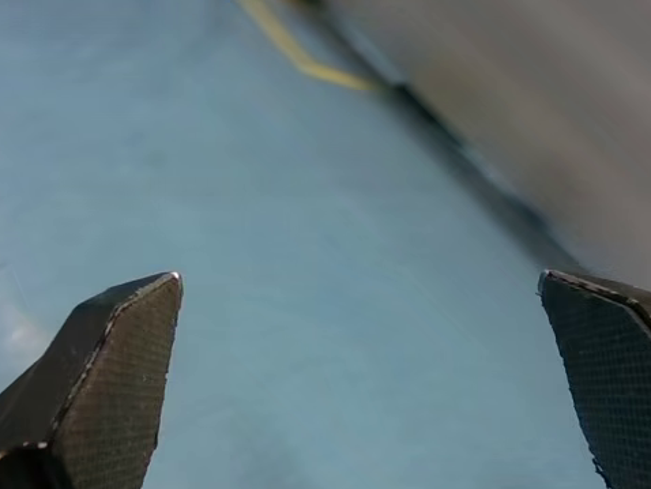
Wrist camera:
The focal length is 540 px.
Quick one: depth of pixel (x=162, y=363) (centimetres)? About 10 centimetres from the camera.
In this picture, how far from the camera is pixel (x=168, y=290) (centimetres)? Roughly 10 centimetres from the viewpoint.
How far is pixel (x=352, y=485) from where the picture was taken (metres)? 0.25 metres or so.
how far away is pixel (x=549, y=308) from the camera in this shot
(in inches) That's 4 inches.
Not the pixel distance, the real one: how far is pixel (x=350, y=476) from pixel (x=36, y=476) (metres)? It comes to 0.22 metres.
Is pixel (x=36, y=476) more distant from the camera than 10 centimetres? no
